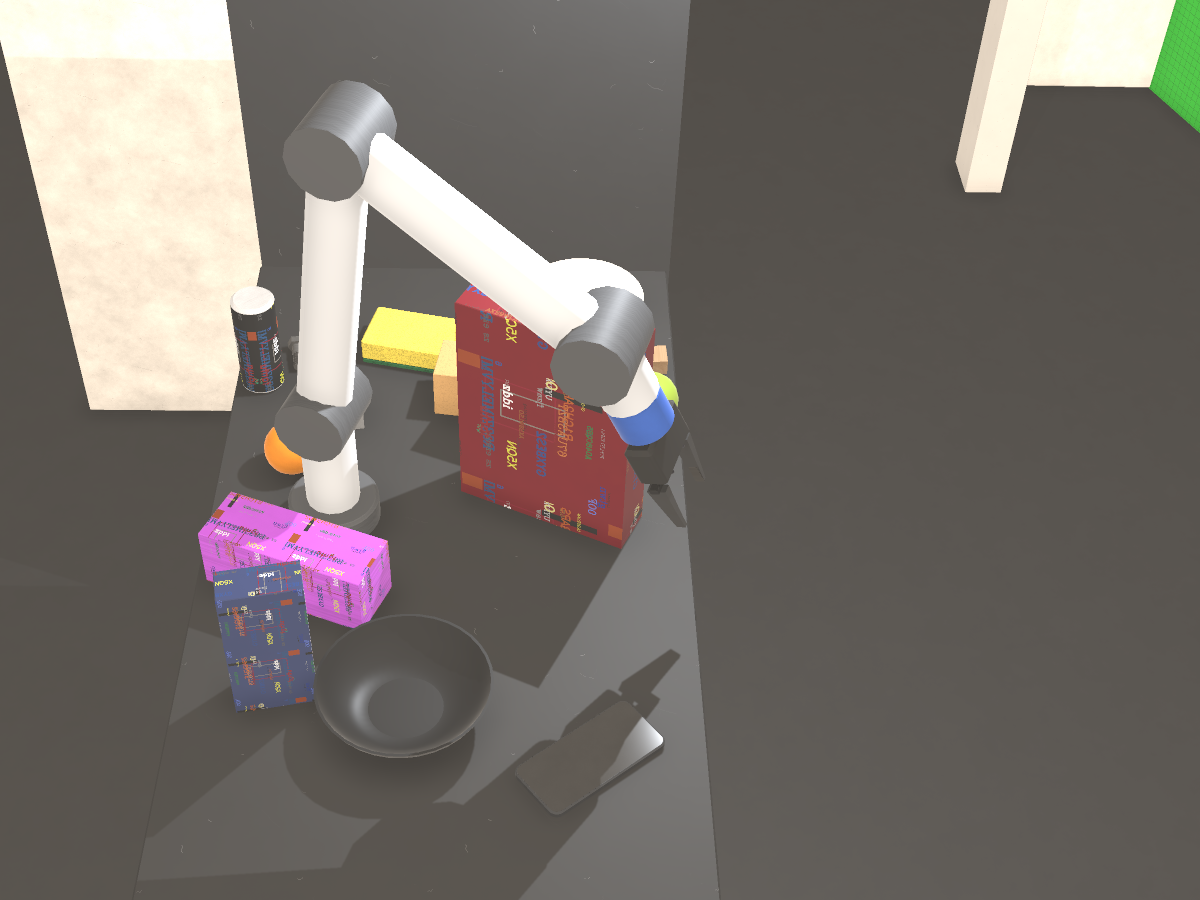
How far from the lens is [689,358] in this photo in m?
3.543

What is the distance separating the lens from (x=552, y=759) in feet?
5.466

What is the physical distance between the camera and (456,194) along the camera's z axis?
1.537 metres

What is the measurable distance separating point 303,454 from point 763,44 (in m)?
3.039

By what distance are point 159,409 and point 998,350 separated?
179.1cm

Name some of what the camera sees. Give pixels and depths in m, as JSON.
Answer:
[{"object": "box", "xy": [265, 635], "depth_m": 1.632}]

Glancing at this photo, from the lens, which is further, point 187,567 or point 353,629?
point 187,567

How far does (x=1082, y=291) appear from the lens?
3.760m

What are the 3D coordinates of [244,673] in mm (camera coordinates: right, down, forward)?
(-359, 226, 1664)

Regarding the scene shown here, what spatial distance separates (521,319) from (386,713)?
450 millimetres

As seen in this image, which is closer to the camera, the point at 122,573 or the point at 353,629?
the point at 353,629

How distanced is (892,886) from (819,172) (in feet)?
6.568

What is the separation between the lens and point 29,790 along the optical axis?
8.858 ft

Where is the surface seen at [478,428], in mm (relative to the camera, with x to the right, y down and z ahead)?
(-137, -24, 1863)

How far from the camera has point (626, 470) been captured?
180.3 centimetres

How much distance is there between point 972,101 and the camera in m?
3.963

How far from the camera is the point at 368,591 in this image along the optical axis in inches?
69.68

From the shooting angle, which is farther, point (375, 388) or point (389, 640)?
point (375, 388)
